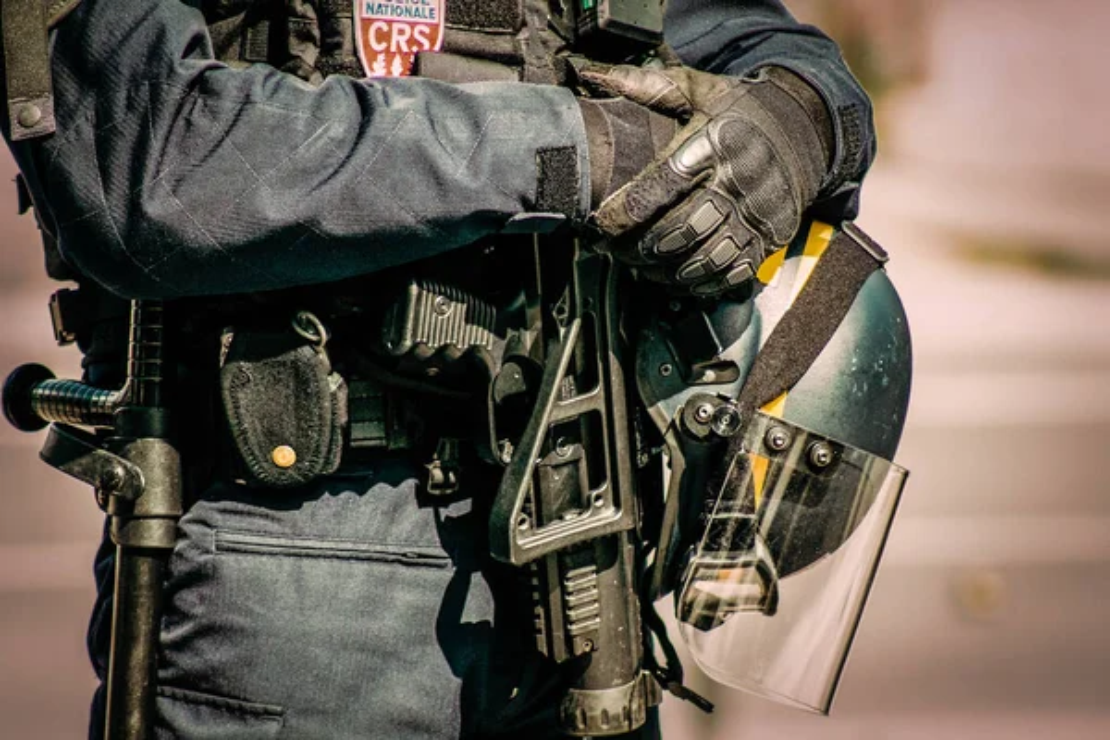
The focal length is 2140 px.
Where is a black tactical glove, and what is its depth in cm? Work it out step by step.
Location: (715, 172)
Endpoints: (644, 274), (785, 71)
Size in pixels = √((785 − 644)² + (274 − 71)²) = 247 px
Physical size ≈ 17.8 cm
Distance = focal length × physical size ÷ size in pixels = 2140 × 17.8 ÷ 247 = 154.2 cm
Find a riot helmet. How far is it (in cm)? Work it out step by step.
Location: (777, 463)
Endpoints: (755, 692), (807, 226)
Size in pixels = √((807 − 755)² + (692 − 226)²) = 469 px
Physical size ≈ 36.4 cm
Distance = focal length × physical size ÷ size in pixels = 2140 × 36.4 ÷ 469 = 166.1 cm
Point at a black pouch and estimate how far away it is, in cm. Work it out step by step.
Location: (282, 404)
Endpoints: (272, 328), (291, 485)
Size in pixels = √((291 − 272)² + (485 − 328)²) = 158 px
Physical size ≈ 11.3 cm
Distance = focal length × physical size ÷ size in pixels = 2140 × 11.3 ÷ 158 = 153.1 cm
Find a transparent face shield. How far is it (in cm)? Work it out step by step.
Location: (787, 565)
Endpoints: (750, 690), (824, 439)
Size in pixels = √((824 − 750)² + (690 − 439)²) = 262 px
Physical size ≈ 20.4 cm
Distance = focal length × physical size ÷ size in pixels = 2140 × 20.4 ÷ 262 = 166.6 cm
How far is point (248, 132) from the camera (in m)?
1.448
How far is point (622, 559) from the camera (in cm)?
162.5
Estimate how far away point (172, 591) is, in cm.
155.2
